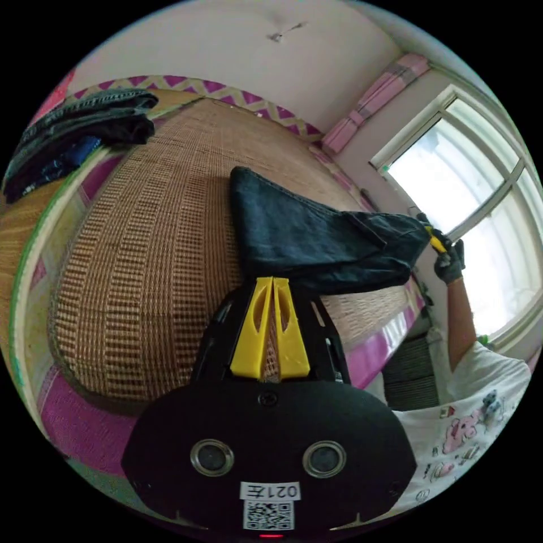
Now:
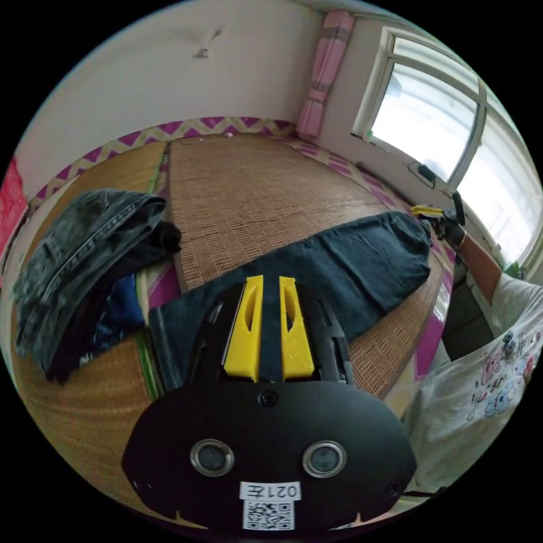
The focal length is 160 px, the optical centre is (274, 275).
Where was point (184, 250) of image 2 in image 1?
[146, 145]
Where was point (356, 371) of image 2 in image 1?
hidden
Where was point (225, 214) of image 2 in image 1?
[201, 142]
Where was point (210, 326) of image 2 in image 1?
on the gripper
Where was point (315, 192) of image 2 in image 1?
[300, 172]
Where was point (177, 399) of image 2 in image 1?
on the gripper
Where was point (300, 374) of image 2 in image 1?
on the gripper
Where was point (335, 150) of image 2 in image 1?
[347, 171]
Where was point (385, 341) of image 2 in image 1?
hidden
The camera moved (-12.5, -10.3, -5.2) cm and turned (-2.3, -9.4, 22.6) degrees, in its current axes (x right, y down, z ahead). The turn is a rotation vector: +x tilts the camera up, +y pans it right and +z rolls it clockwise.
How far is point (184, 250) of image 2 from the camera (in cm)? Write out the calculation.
Same point in image 1: (146, 145)
Lens distortion: too large to triangulate
Estimated depth ≈ 27.1 cm
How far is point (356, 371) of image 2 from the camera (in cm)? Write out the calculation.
Same point in image 1: hidden, so can't triangulate
Estimated depth ≈ 20.6 cm
